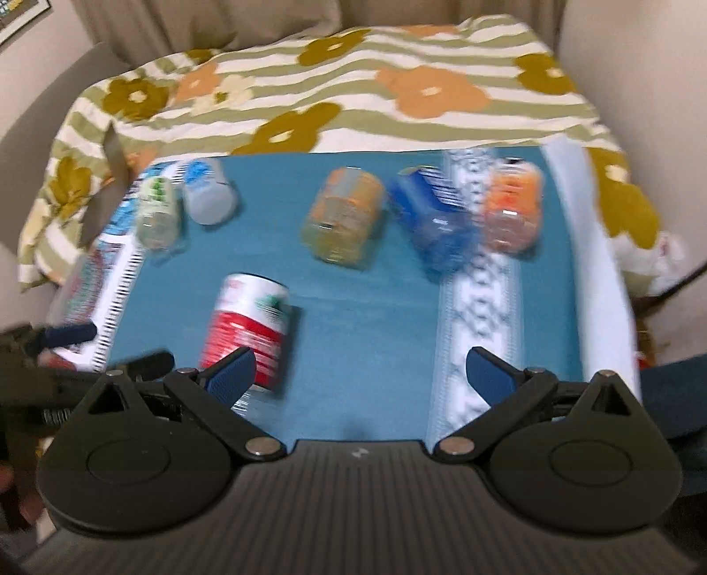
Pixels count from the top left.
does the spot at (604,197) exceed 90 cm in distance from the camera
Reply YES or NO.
NO
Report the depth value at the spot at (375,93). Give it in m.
About 0.70 m from the camera.
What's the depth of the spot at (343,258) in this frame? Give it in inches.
12 in, roughly.
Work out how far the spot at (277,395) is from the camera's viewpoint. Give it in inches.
Roughly 11 in from the viewpoint.
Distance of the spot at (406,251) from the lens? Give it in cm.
It's 32 cm away.
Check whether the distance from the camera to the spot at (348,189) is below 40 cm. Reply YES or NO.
YES
